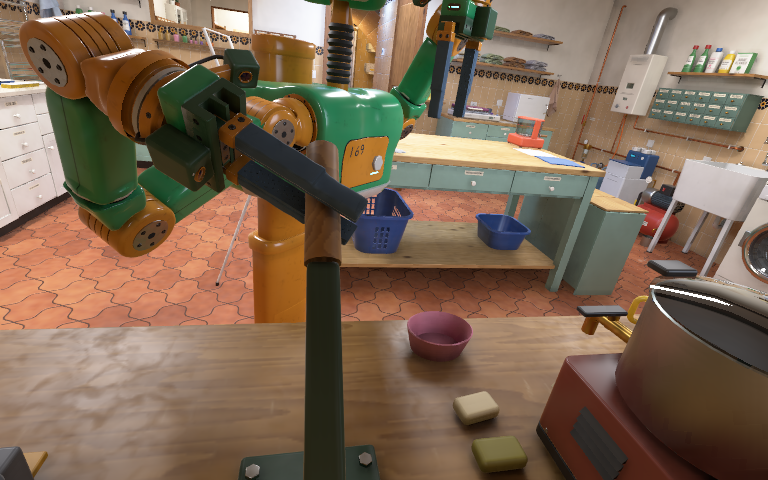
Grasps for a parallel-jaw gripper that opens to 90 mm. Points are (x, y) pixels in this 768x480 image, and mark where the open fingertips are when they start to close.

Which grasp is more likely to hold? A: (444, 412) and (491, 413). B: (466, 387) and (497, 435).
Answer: B

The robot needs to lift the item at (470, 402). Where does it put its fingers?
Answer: [[462, 389], [490, 436]]

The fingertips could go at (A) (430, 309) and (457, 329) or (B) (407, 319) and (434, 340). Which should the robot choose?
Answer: B

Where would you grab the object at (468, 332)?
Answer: [[405, 330], [452, 364]]

